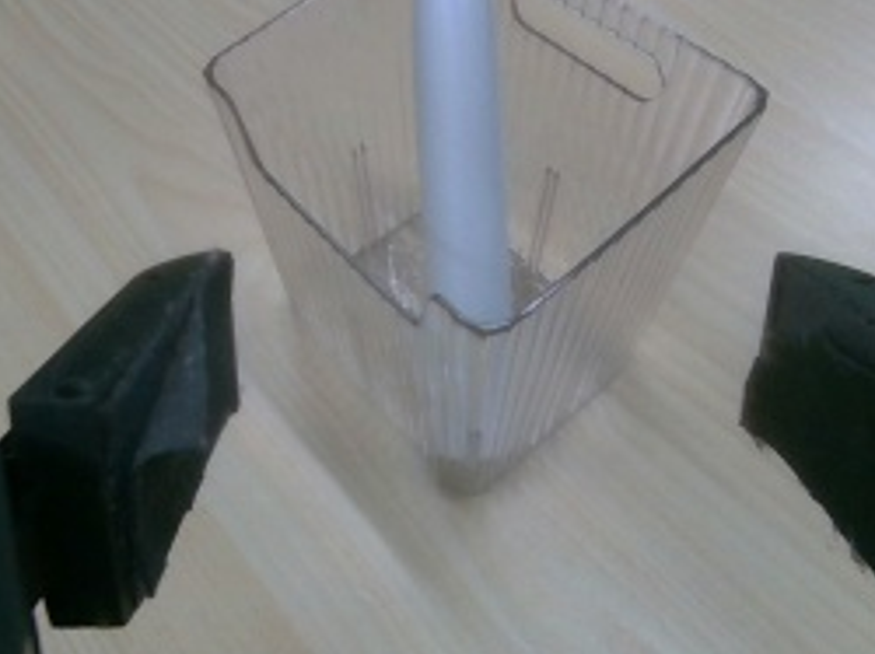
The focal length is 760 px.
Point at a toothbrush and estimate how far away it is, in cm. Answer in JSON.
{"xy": [460, 155], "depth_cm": 20.8}
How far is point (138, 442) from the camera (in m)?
0.07
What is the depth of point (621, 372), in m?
0.26
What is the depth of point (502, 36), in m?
0.23
